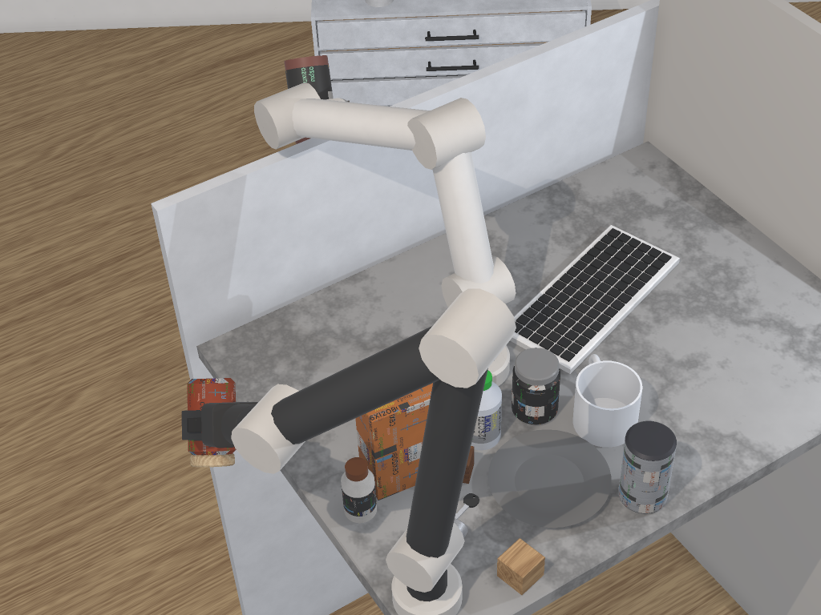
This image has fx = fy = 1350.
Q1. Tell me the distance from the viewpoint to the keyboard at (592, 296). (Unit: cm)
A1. 208 centimetres

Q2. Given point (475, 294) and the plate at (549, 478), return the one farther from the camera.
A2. the plate at (549, 478)

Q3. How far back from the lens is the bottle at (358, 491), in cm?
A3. 176 centimetres

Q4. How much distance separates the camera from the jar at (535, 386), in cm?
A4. 186 centimetres

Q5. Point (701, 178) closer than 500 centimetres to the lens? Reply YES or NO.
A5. YES

